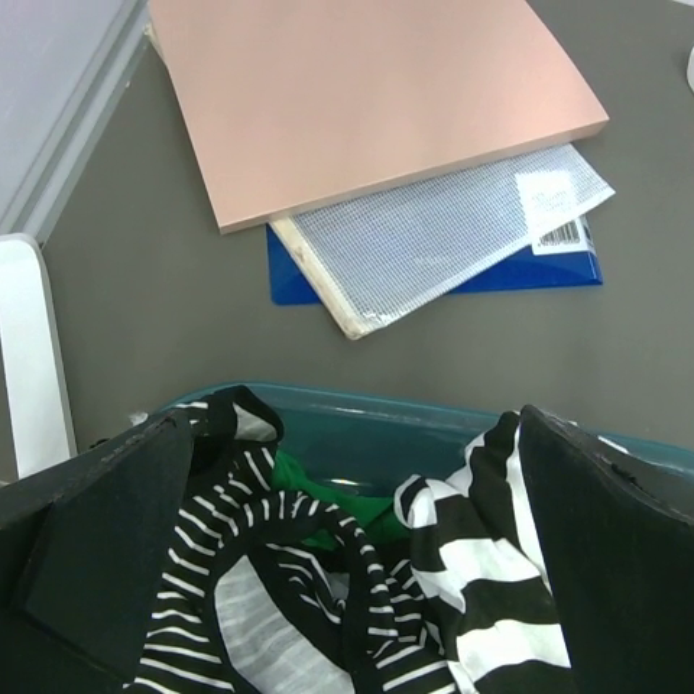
[request] Measure the gap from the fingertips to the black-and-white garment at <477, 560>.
[reply] 124mm
[request] Need depth of the teal basket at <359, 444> from the camera.
[reply] 315mm
[request] Is the fingertip distance to the pink bar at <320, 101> shorter than 250mm? True or false?
[reply] False
[request] Compute the lateral displacement of the teal basket from the center of the fingertips.
[reply] Right 4mm
